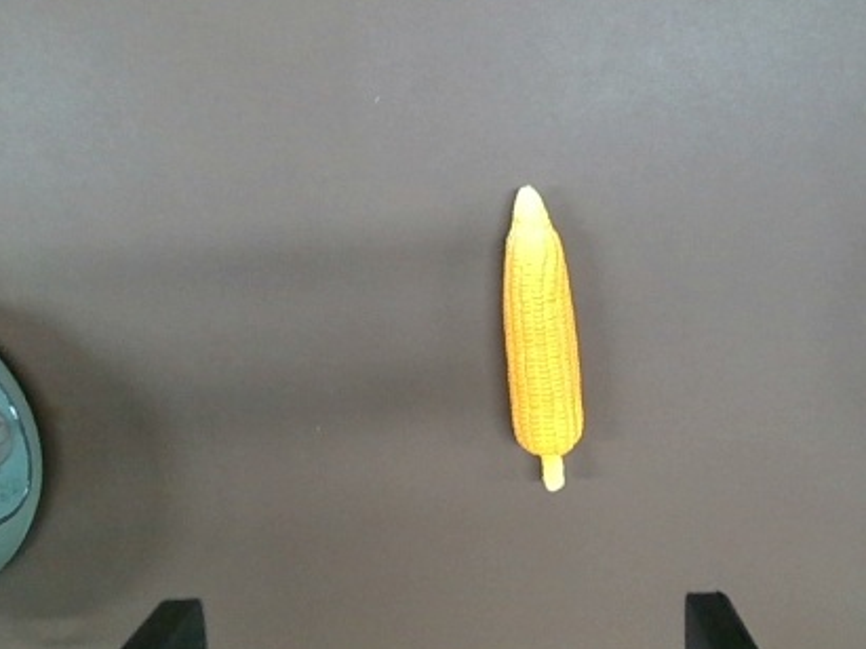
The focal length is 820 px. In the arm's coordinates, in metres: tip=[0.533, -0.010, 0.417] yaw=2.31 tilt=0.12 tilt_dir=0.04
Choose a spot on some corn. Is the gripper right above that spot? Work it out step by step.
Corn: at (542, 359)
Where the gripper would land: (523, 282)
Gap right in the image ≈ 0.013 m
Gap up in the image ≈ -0.051 m
Image right, in the arm's axes = (cos(yaw), sin(yaw)) = (cos(2.31), sin(2.31)) = (-0.674, 0.739)
Image up, in the arm's axes = (-sin(yaw), cos(yaw)) = (-0.739, -0.674)
Move = gap right × image right + gap up × image up = 0.013 × (-0.674, 0.739) + (-0.051) × (-0.739, -0.674) = (0.029, 0.044) m
New position = tip + move = (0.533, -0.010) + (0.029, 0.044) = (0.562, 0.034) m
Distance to move = √(0.029² + 0.044²) = 0.053 m
Lined up (within 0.02 m)? 0.053 ≥ 0.02, so no
